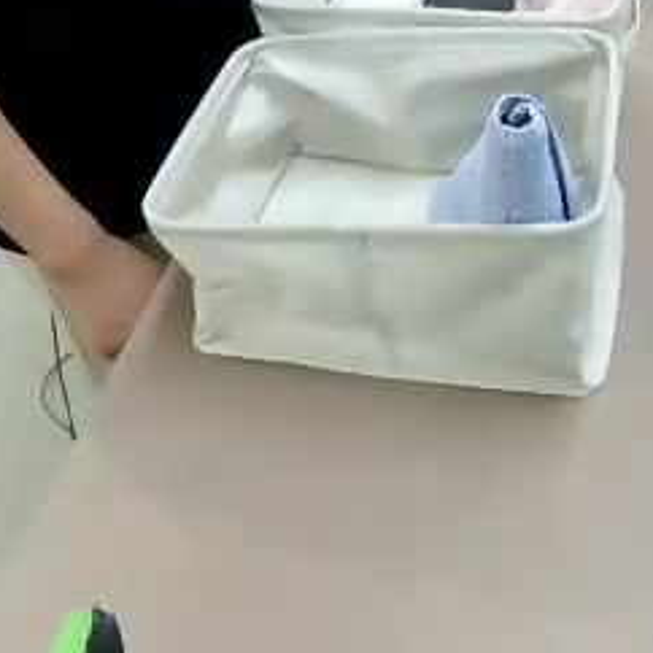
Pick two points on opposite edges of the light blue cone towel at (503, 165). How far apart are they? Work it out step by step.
True size ≈ 6.7 cm
Endpoints: (503, 98), (503, 222)
Size in the image = 222 - 98 = 124 px
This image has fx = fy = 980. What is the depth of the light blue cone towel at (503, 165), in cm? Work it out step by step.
Distance = focal length × true size / size in the image = 980 × 6.7 / 124 = 53.0 cm
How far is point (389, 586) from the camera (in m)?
0.539
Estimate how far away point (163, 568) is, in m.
0.560
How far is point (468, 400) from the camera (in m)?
0.615
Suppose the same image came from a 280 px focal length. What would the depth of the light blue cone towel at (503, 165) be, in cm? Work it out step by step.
Distance = focal length × true size / size in the image = 280 × 6.7 / 124 = 15.1 cm
